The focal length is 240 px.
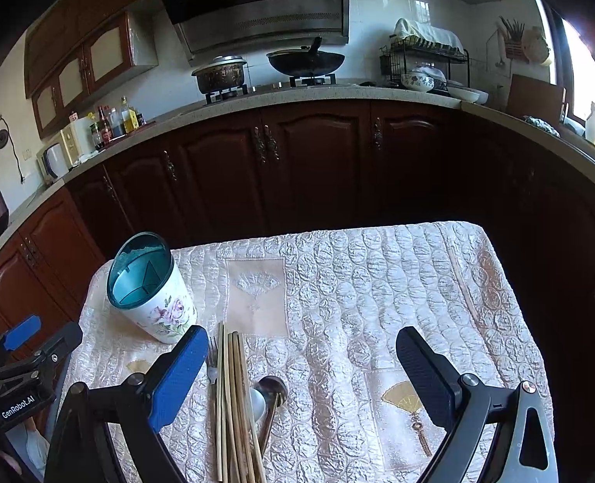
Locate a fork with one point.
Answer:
[211, 360]

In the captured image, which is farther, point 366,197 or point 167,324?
point 366,197

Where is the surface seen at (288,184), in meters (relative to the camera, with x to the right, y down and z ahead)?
(-0.038, -0.234, 0.962)

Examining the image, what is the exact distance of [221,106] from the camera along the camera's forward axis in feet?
2.434

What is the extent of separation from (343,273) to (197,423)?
12.15 inches

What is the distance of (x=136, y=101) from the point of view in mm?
1121

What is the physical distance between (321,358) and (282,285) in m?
0.138

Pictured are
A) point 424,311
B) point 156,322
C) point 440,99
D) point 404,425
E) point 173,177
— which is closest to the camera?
point 404,425

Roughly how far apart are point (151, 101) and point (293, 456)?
1.778 m

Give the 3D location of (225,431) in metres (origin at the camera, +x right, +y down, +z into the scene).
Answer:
(-0.086, 0.220, 0.205)

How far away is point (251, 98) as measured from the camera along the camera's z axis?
0.728 meters

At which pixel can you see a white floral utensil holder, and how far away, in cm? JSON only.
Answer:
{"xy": [156, 297], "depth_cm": 26.2}

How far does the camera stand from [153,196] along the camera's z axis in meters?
0.967

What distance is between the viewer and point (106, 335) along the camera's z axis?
12.75 inches

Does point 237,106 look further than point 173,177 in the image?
No

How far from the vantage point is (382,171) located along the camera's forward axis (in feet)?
2.995

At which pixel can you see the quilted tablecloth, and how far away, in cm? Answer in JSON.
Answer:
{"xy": [373, 283], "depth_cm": 35.9}

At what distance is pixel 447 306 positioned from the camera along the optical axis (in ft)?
1.012

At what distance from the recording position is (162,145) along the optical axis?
2.707ft

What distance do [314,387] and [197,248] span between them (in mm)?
315

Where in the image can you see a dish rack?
(435, 50)
